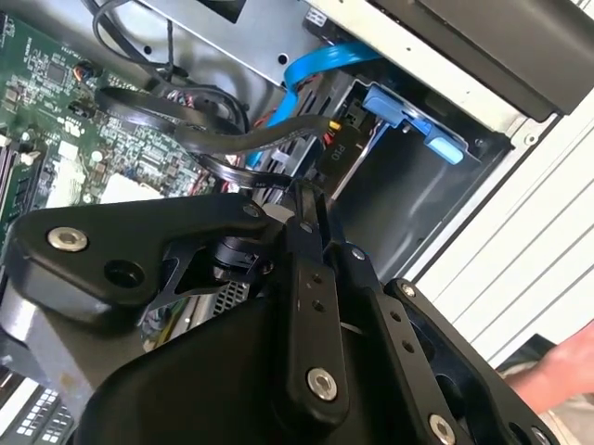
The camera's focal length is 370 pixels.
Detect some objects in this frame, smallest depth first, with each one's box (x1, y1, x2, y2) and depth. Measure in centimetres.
open metal computer case: [0, 0, 594, 281], 13.1 cm
blue flat cable: [247, 42, 381, 168], 13.6 cm
blue plastic latch: [363, 85, 467, 165], 14.4 cm
green circuit board: [0, 12, 200, 245], 29.7 cm

